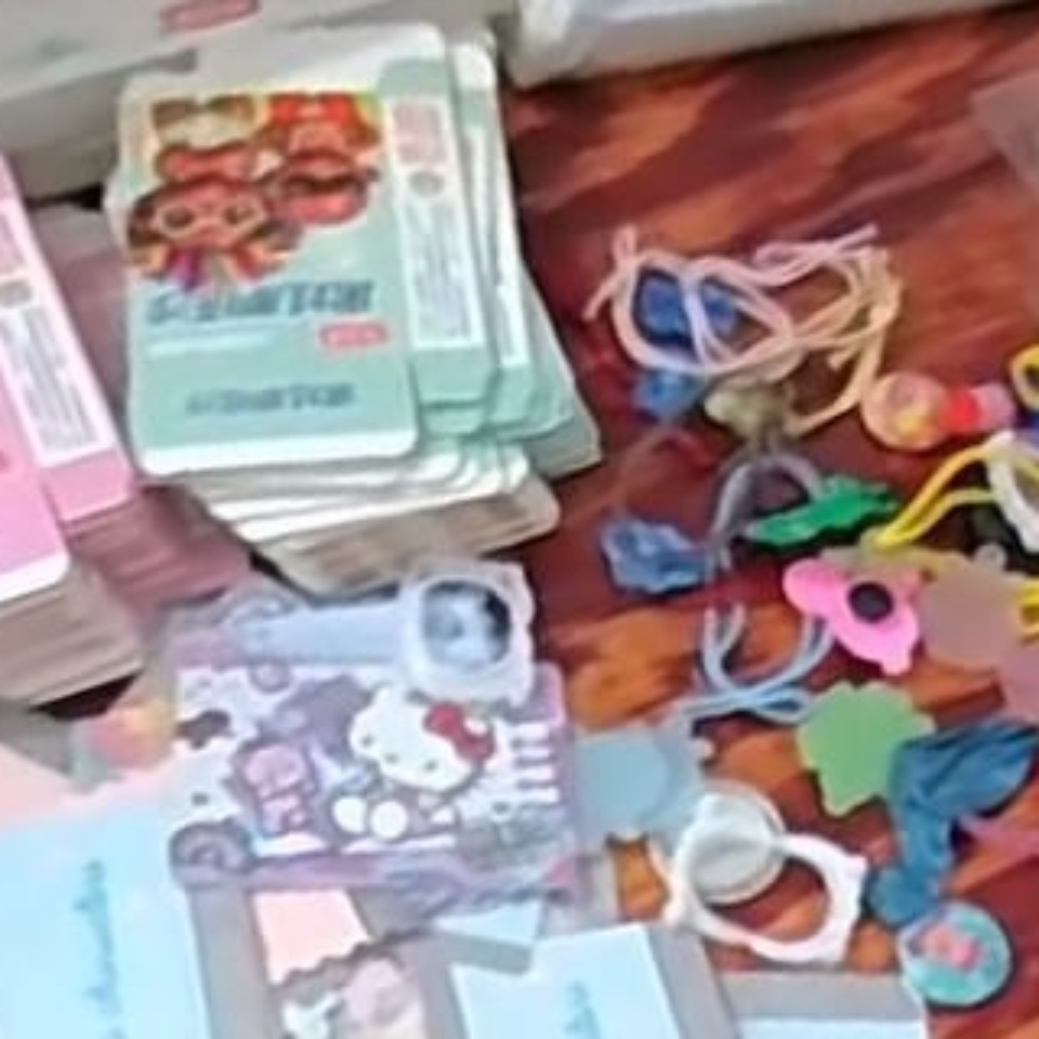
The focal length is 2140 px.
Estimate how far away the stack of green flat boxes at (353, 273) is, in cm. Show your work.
Endpoints: (353, 28), (353, 588)
True span ≈ 14.1 cm
Span in pixels = 588 - 28 = 560 px
Distance from the camera = focal length * true span / span in pixels = 2140 * 14.1 / 560 = 53.9 cm
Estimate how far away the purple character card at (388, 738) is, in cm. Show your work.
Endpoints: (174, 736), (569, 736)
True span ≈ 9.0 cm
Span in pixels = 569 - 174 = 395 px
Distance from the camera = focal length * true span / span in pixels = 2140 * 9.0 / 395 = 48.8 cm
